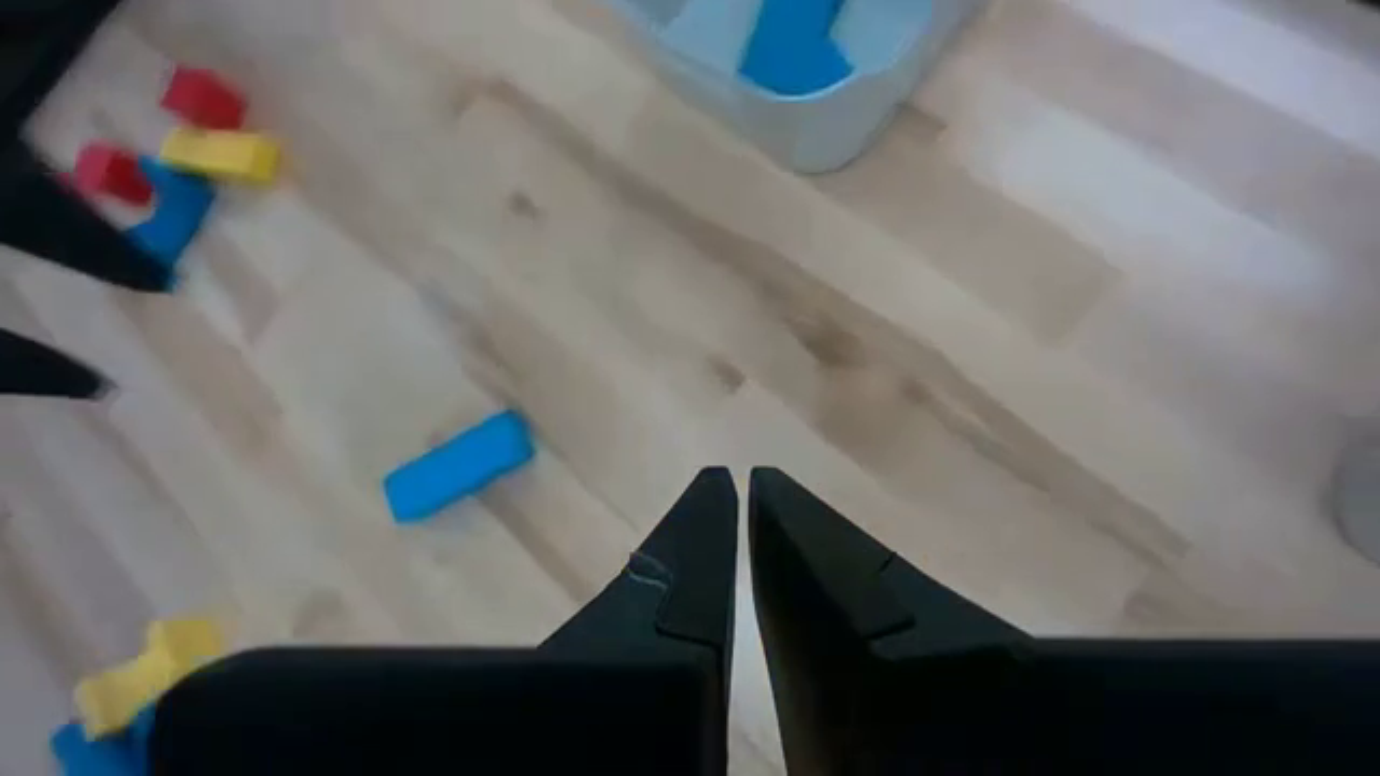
1. To pass between the yellow block at pixel (218, 154) and the blue block at pixel (453, 473) without going around either, which side of the yellow block at pixel (218, 154) should the fingers skim past, right or left?
right
2. To reach the red block at pixel (203, 98) starting at the blue block at pixel (453, 473), which would be the wrong way to move in the image, left or right?
right
3. Scanning this photo from bottom to top, which of the blue block at pixel (453, 473) or the red block at pixel (203, 98) do you reach last?
the red block
4. Imagine arms parked at each side of the frame. Which arm, left or right, would need to stretch more to reach the yellow block at pixel (218, 154)?
right
5. Which side of the photo is the red block at pixel (203, 98) on, left or right?
left
